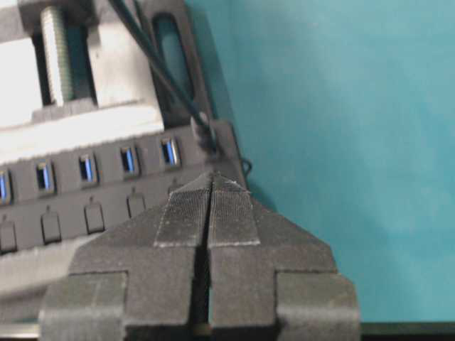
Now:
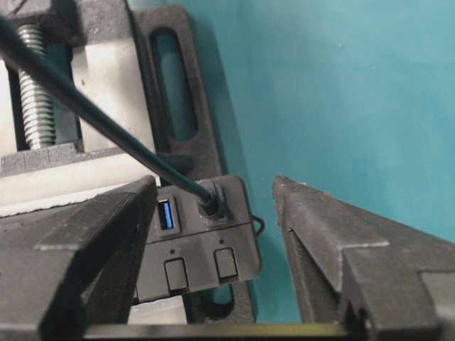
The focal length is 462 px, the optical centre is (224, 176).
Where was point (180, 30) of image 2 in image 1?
[178, 15]
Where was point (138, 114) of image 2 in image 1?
[144, 80]
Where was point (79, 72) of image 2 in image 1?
[94, 47]
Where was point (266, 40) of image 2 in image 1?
[252, 22]
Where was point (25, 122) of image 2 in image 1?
[50, 84]
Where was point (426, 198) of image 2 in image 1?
[392, 151]
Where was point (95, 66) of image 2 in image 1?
[107, 42]
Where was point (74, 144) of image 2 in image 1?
[91, 101]
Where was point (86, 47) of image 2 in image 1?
[99, 26]
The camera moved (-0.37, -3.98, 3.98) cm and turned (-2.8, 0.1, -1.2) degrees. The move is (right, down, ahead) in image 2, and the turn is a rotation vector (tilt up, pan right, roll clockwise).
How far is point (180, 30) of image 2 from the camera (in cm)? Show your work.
Same point in image 1: (178, 15)
Lens distortion: small
With the camera's turn undone = (178, 15) rotated by (2.8, -0.1, 1.2) degrees = (180, -12)
Disparity in y = -12 - 30 = -42 px
Pixels from centre = -12 - 176 = -188 px
Depth = (focal length * move down - pixels from centre * move ahead) / disparity = (462 * (-3.98) - (-188) * 3.98) / (-42) = (-1838.76 - (-748.24)) / (-42) = -1090.52 / (-42) = 26.0 cm
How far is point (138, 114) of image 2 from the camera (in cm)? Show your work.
Same point in image 1: (144, 80)
Lens distortion: small
With the camera's turn undone = (144, 80) rotated by (2.8, -0.1, 1.2) degrees = (145, 54)
Disparity in y = 54 - 114 = -60 px
Pixels from centre = 54 - 176 = -122 px
Depth = (focal length * move down - pixels from centre * move ahead) / disparity = (462 * (-3.98) - (-122) * 3.98) / (-60) = (-1838.76 - (-485.56)) / (-60) = -1353.2 / (-60) = 22.6 cm
